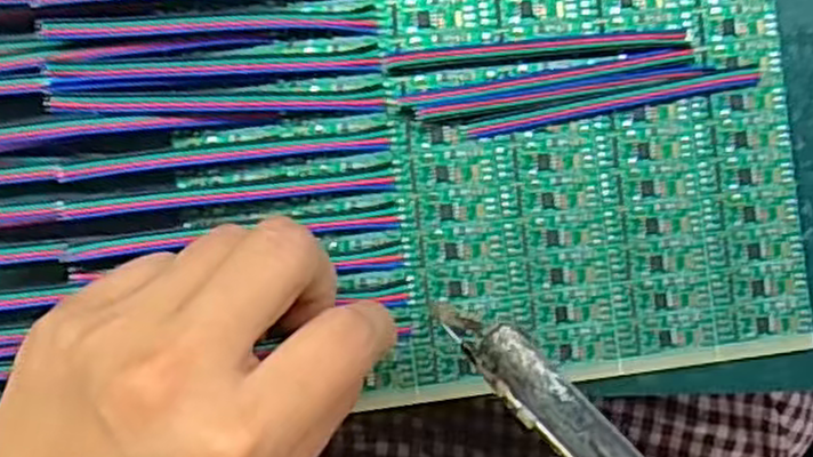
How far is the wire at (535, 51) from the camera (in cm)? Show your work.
Opposite edges: (384, 64), (687, 33)
Physical span ≈ 9.5 cm
Apparent span = √((687 - 384)² + (64 - 33)²) = 305 px
Focal length ≈ 860 px
Distance = focal length × physical span / apparent span = 860 × 9.5 / 305 = 26.8 cm
